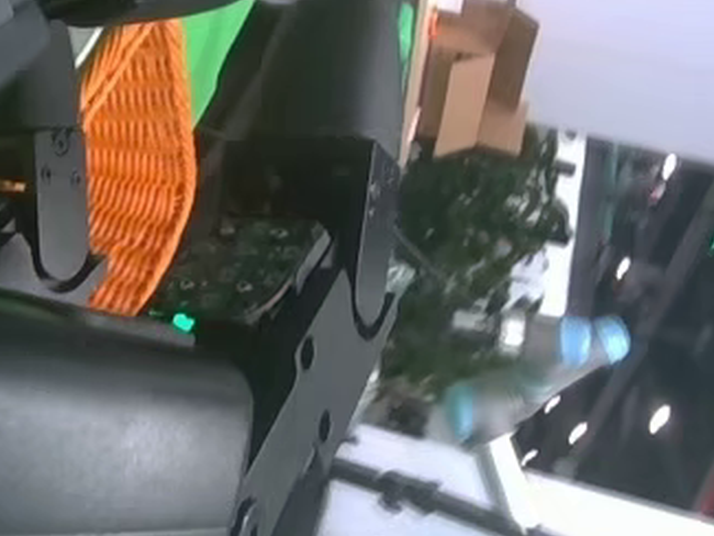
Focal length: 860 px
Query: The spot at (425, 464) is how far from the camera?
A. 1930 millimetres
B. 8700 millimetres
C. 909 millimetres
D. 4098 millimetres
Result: A
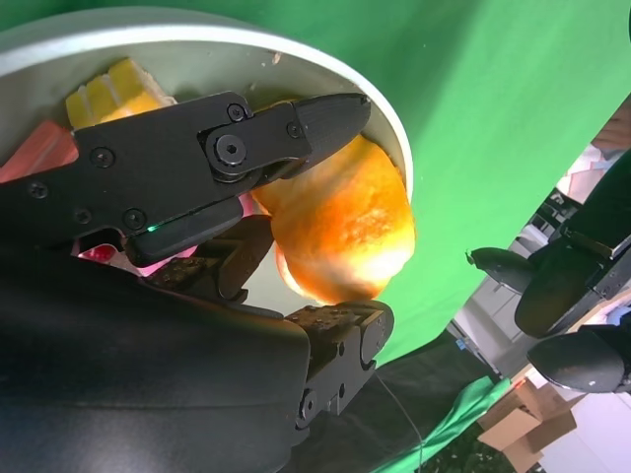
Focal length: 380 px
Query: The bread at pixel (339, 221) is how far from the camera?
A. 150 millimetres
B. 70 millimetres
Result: A
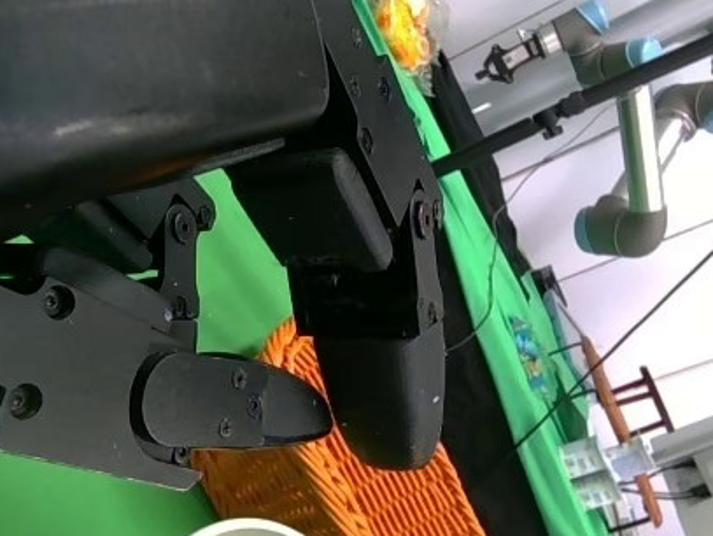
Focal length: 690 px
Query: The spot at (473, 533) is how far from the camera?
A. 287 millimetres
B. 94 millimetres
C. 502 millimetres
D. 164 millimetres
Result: C
